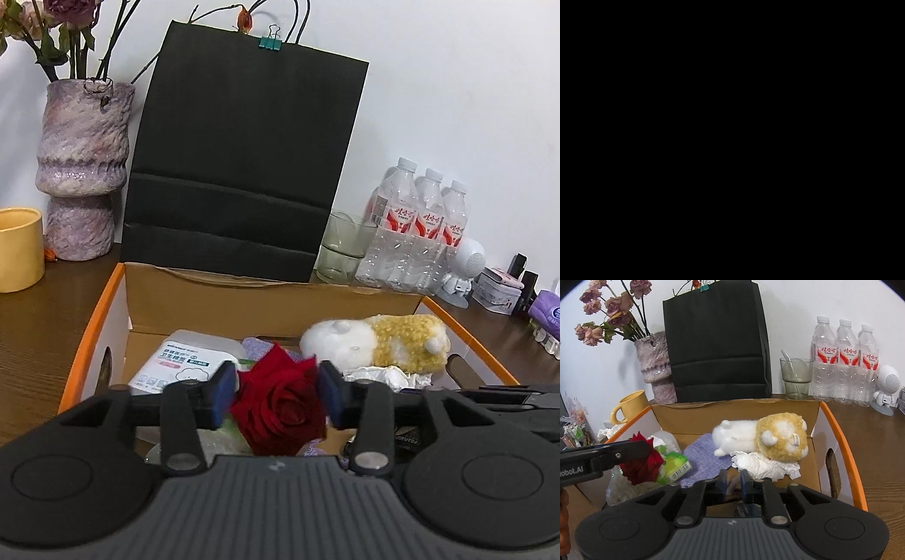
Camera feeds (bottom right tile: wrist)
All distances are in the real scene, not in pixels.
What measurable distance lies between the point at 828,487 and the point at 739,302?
35.5cm

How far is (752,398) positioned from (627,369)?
2.072ft

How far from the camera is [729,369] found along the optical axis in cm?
34.5

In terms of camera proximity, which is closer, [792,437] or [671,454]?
[792,437]

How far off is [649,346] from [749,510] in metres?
0.47

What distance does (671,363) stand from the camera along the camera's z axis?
381 mm

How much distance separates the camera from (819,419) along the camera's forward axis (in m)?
0.22

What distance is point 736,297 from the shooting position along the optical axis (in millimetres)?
240

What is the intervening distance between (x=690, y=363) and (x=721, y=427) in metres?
0.24

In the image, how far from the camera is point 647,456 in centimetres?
15.0

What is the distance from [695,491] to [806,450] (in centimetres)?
12.9

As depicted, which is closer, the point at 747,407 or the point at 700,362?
the point at 747,407

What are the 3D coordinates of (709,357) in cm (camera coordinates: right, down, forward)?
(-5.4, -18.3, 34.4)

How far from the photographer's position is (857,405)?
34.0 cm

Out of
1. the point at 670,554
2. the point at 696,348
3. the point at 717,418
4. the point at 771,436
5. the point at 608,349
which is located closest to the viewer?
the point at 670,554

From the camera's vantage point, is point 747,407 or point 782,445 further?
point 747,407

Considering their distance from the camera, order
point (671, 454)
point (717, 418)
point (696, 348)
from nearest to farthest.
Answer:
point (671, 454), point (717, 418), point (696, 348)

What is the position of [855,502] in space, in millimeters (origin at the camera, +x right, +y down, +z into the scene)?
(94, 52, 88)

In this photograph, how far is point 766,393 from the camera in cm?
34.9

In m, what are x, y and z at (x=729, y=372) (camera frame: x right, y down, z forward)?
(-0.009, -0.143, 0.349)

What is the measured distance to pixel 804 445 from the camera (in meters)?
0.16

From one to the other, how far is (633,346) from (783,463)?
2.349 feet

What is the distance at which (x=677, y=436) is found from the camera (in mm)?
323
